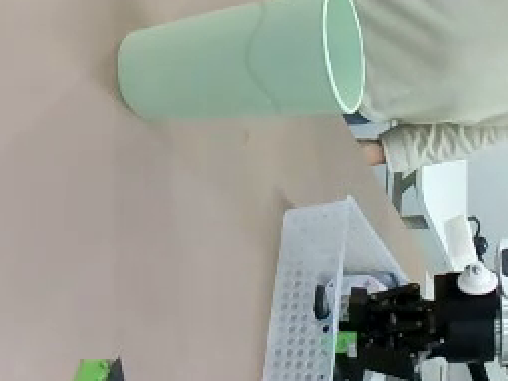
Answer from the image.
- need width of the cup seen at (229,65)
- 74 millimetres.
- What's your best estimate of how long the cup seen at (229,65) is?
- 173 millimetres.
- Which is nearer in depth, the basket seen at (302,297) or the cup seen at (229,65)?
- The cup.
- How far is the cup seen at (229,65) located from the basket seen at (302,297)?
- 320 millimetres.
